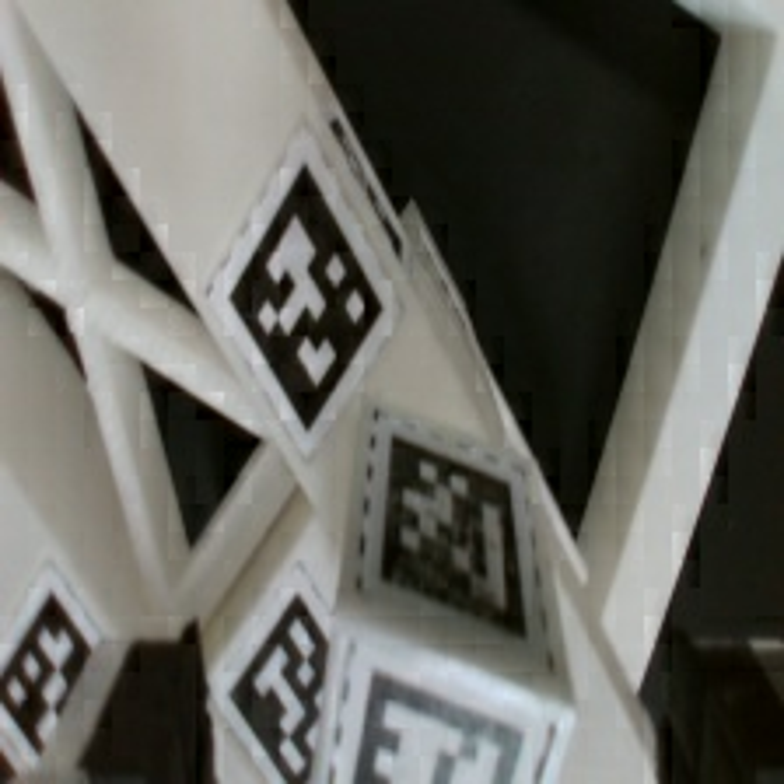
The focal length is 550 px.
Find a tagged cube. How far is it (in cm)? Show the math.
Location: (446, 663)
Opposite edges: (341, 594), (557, 621)
Apparent size = sqrt((557 - 341)^2 + (621 - 594)^2) = 218 px
Real size ≈ 2.9 cm
Distance from the camera = focal length * real size / apparent size = 550 * 2.9 / 218 = 7.3 cm
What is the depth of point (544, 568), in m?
0.08
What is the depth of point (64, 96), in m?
0.11
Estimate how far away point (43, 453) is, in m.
0.12
